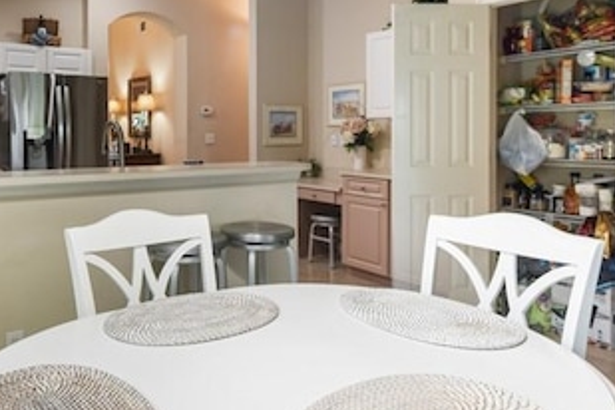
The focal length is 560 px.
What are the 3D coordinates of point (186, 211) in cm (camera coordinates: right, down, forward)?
(-62, 3, 278)

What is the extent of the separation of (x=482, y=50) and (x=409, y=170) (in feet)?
3.02

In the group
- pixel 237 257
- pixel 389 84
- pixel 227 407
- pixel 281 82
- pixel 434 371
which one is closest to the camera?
pixel 227 407

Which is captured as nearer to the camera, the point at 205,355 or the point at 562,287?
the point at 205,355

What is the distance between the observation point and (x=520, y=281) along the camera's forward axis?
4214 mm

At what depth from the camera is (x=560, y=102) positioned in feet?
12.6

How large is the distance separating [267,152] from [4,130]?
2710 millimetres

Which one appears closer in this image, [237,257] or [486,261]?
[237,257]

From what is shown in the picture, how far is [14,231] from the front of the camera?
2275mm

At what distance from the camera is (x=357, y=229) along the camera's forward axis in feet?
16.4

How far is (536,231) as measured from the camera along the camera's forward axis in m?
1.86

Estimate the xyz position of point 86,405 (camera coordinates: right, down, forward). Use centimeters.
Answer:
(-39, 35, 99)

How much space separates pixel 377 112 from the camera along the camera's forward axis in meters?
4.81

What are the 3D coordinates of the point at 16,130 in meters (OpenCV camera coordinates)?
(-2.64, -0.66, 4.71)

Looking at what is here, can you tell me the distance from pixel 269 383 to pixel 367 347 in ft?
0.97

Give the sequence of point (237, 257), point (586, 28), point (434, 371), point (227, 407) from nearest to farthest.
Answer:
point (227, 407), point (434, 371), point (237, 257), point (586, 28)

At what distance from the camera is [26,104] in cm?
473

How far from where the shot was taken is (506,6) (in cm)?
404

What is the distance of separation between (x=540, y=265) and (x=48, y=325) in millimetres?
3165

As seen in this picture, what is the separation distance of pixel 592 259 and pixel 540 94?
2.53m

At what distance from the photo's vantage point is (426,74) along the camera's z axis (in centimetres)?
381

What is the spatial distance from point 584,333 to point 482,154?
2465mm

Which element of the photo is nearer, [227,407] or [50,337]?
[227,407]
